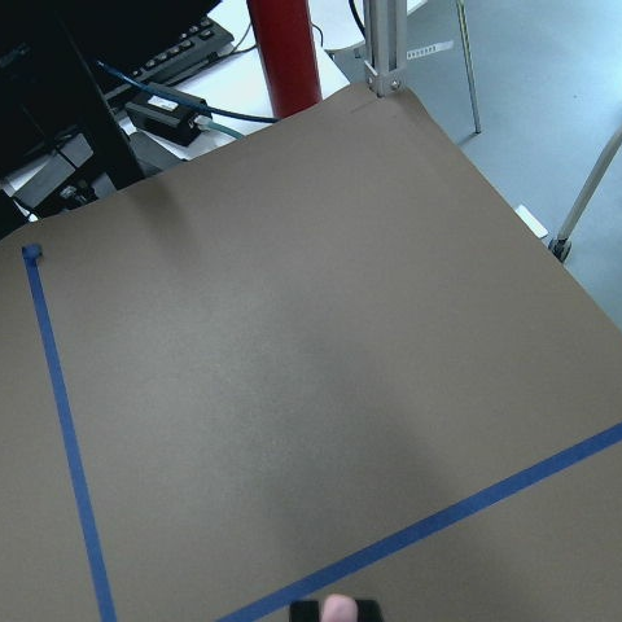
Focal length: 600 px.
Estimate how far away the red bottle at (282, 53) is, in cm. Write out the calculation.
True span ≈ 5.7 cm
Edge pixels: (262, 59), (312, 47)
Span in the image = √((312 - 262)² + (59 - 47)²) = 51 px
Distance = focal length · true span / span in the image = 600 · 5.7 / 51 = 67.1 cm
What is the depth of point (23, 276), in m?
0.55
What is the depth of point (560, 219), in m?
1.49
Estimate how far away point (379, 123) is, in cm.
57.3
